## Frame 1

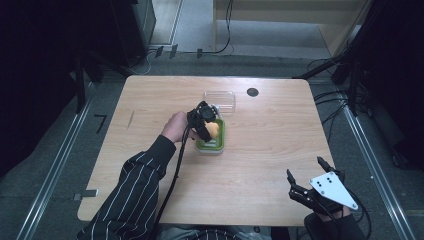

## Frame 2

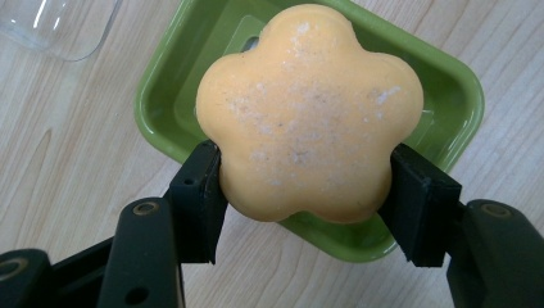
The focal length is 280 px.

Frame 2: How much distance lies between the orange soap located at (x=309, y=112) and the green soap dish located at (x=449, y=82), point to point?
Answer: roughly 7.8 cm
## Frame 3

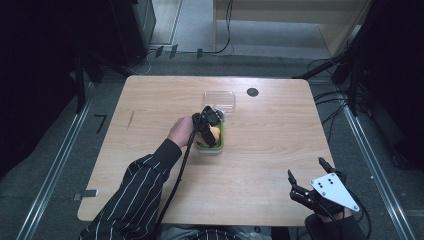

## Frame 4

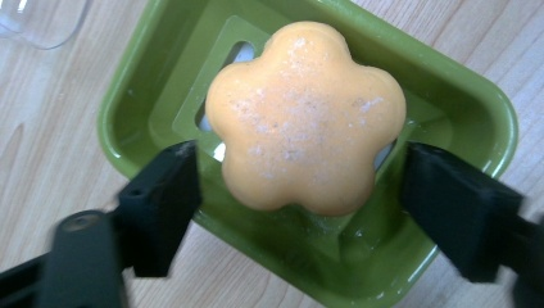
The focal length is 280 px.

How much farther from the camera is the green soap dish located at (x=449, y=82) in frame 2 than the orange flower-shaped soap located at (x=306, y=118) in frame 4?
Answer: 3.4 cm
